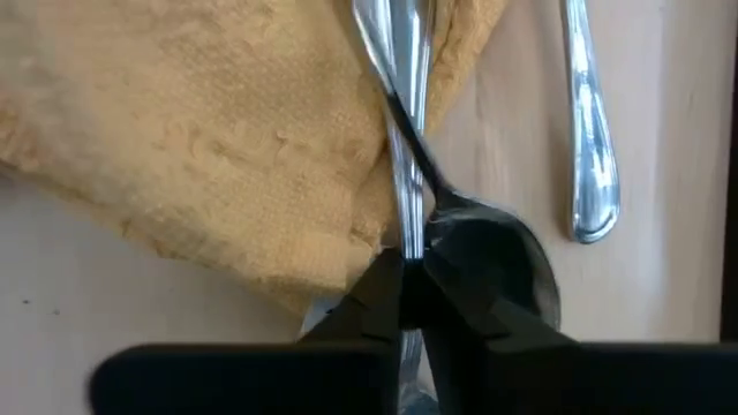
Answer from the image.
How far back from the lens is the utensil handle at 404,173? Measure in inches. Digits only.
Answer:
4.0
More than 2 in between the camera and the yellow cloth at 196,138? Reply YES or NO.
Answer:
YES.
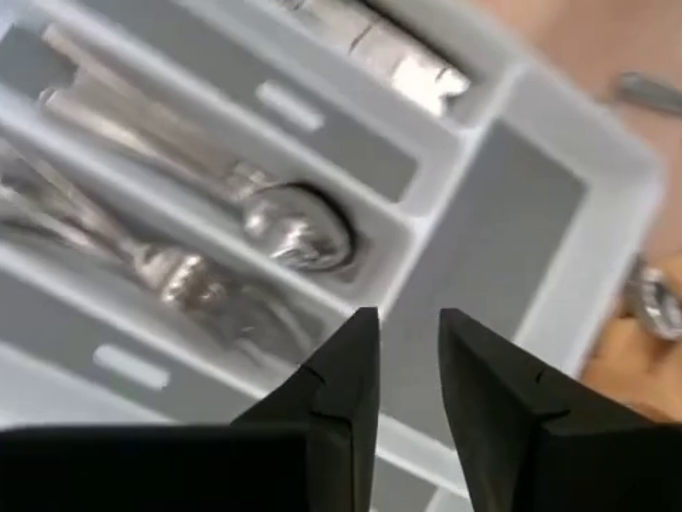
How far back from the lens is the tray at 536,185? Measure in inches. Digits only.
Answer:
12.4
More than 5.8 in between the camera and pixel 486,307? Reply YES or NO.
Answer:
YES.
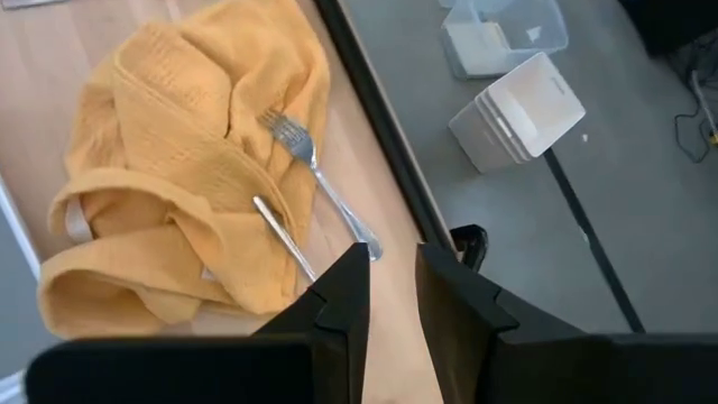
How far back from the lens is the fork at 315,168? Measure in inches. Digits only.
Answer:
14.9
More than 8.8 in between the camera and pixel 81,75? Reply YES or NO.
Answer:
YES.
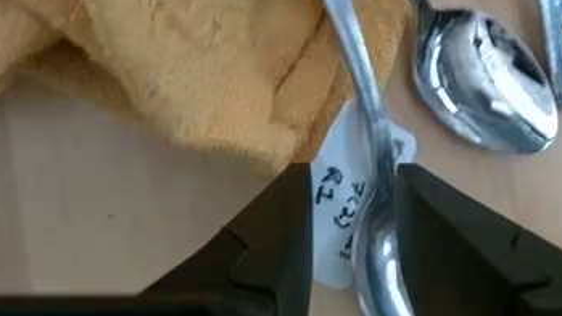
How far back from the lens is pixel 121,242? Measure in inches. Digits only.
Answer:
5.7
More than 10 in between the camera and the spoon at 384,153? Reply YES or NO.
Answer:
NO.
